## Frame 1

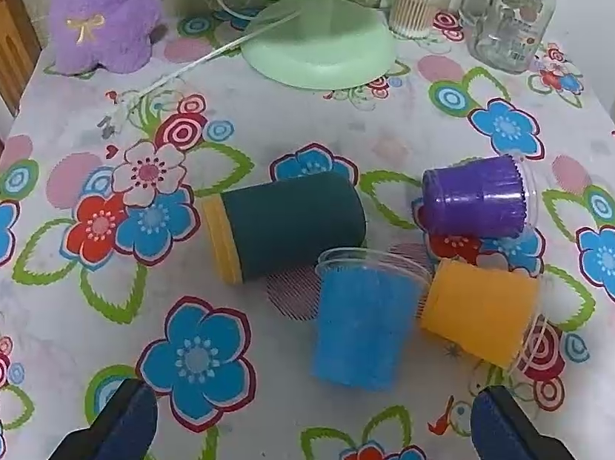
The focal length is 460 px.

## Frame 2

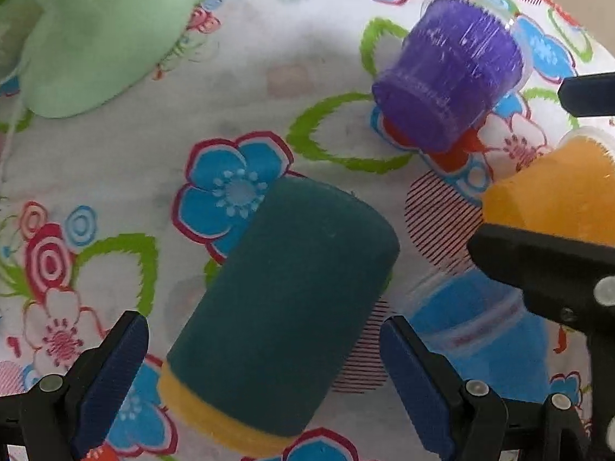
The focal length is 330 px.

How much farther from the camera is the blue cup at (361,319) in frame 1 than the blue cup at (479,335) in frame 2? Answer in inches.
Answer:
4.9 inches.
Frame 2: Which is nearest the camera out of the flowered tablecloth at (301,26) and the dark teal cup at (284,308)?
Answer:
The dark teal cup.
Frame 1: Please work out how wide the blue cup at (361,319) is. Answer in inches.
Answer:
2.4 inches.
